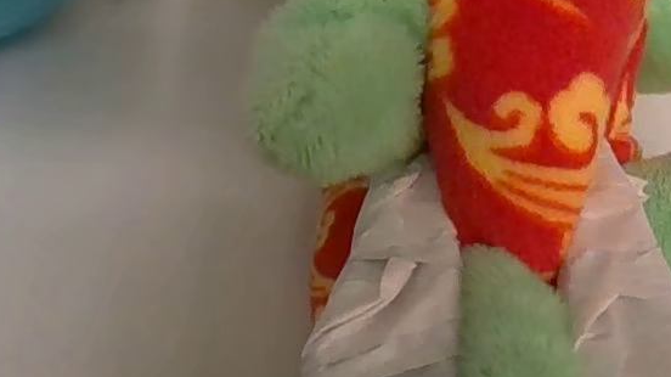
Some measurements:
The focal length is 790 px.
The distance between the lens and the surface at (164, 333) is sixteen centimetres.
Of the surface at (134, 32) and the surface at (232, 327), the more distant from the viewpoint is the surface at (134, 32).
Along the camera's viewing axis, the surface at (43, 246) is seventeen centimetres out.
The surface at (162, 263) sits seventeen centimetres from the camera.
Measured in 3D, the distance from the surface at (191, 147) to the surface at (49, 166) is three centimetres.
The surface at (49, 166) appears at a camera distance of eighteen centimetres.
